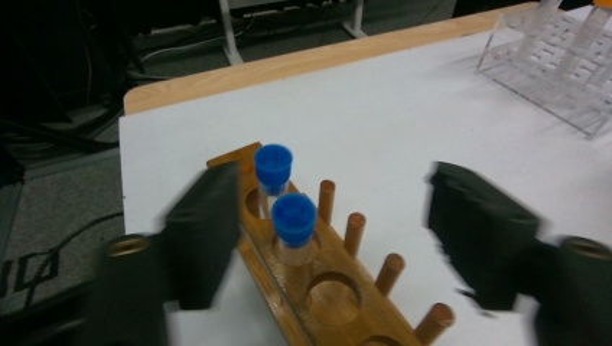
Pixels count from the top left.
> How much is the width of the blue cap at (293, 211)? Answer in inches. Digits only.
0.6
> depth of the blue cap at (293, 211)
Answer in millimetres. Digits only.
118
